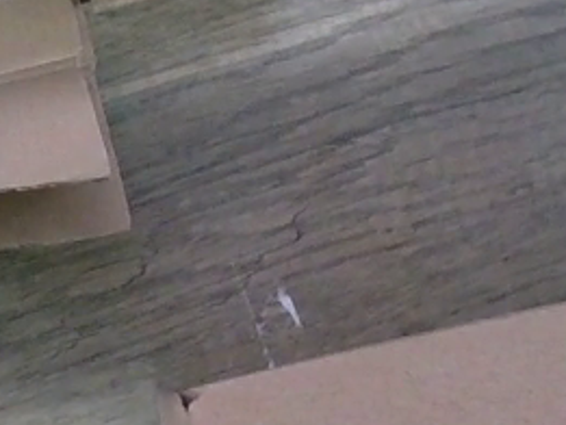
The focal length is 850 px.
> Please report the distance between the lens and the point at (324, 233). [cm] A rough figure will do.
25 centimeters
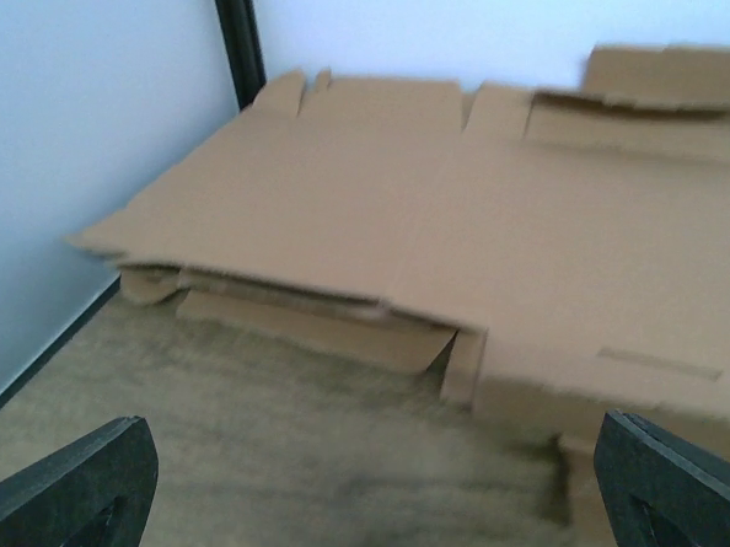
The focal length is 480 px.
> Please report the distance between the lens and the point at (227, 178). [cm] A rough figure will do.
42 centimeters
